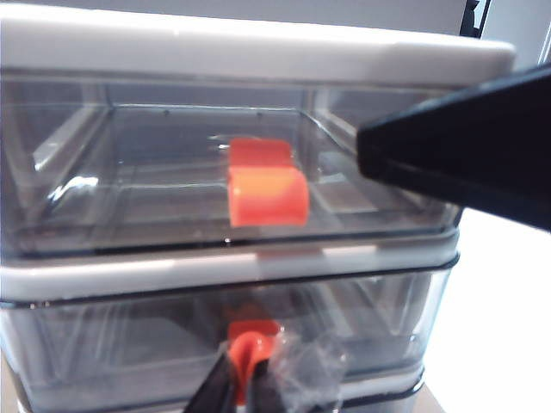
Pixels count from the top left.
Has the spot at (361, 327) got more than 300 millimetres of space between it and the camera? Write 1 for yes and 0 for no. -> 0
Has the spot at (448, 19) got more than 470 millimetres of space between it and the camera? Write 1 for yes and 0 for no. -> 1
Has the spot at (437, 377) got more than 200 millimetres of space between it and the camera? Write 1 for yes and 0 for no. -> 1
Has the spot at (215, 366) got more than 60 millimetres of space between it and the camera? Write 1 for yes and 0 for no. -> 1
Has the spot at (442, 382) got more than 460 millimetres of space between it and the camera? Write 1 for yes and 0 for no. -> 0
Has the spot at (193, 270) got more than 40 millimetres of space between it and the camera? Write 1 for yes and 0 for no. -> 1
